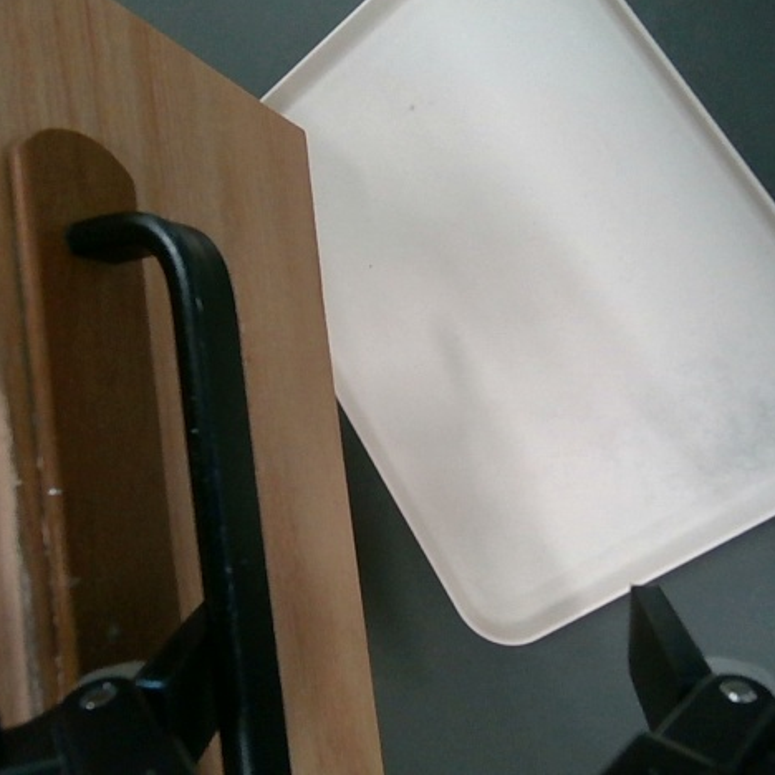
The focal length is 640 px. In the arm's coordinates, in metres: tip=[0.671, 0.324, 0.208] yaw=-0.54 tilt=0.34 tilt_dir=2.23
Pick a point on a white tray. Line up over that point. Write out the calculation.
White tray: pixel (601, 365)
Spot straight below the gripper: (583, 465)
Offset right in the picture ≈ 0.011 m
Offset up in the picture ≈ 0.058 m
Picture right, in the arm's axes = (cos(yaw), sin(yaw)) = (cos(-0.54), sin(-0.54)) = (0.858, -0.514)
Picture up, in the arm's axes = (-sin(yaw), cos(yaw)) = (0.514, 0.858)
Move = offset right × picture right + offset up × picture up = 0.011 × (0.858, -0.514) + 0.058 × (0.514, 0.858) = (0.039, 0.044) m
Target = tip + move = (0.671, 0.324) + (0.039, 0.044) = (0.710, 0.368) m
Length of the move = √(0.039² + 0.044²) = 0.059 m
Lined up before moving (within 0.02 m)? 0.059 ≥ 0.02, so no
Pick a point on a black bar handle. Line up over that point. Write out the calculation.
Black bar handle: pixel (240, 633)
Spot straight below the gripper: (583, 465)
Offset right in the picture ≈ -0.024 m
Offset up in the picture ≈ 0.005 m (measured parallel to the ground, though from here the point appears below the landing spot)
Picture right, in the arm's axes = (cos(yaw), sin(yaw)) = (cos(-0.54), sin(-0.54)) = (0.858, -0.514)
Picture up, in the arm's axes = (-sin(yaw), cos(yaw)) = (0.514, 0.858)
Move = offset right × picture right + offset up × picture up = -0.024 × (0.858, -0.514) + 0.005 × (0.514, 0.858) = (-0.018, 0.017) m
Target = tip + move = (0.671, 0.324) + (-0.018, 0.017) = (0.653, 0.341) m
Length of the move = √((-0.018)² + 0.017²) = 0.025 m
Lined up before moving (within 0.02 m)? 0.025 ≥ 0.02, so no
